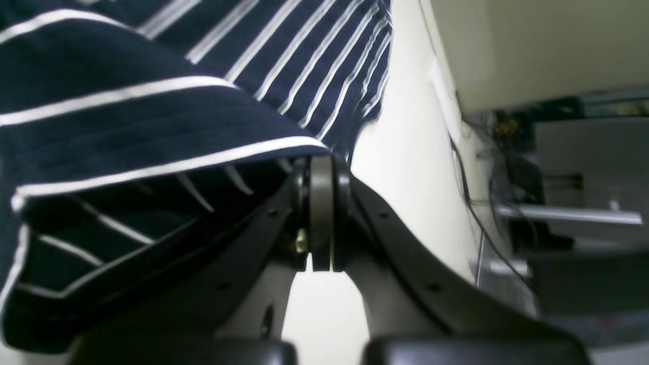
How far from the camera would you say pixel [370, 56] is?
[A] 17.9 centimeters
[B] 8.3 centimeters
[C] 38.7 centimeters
C
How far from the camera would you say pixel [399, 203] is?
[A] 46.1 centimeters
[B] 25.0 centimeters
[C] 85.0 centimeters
A
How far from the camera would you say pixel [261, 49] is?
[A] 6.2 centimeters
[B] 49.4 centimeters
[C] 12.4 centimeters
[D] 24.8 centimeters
D
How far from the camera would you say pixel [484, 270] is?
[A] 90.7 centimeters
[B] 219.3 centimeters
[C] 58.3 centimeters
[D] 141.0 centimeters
A
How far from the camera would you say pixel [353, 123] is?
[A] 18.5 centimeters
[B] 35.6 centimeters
B
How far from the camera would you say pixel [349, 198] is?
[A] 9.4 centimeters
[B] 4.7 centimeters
A
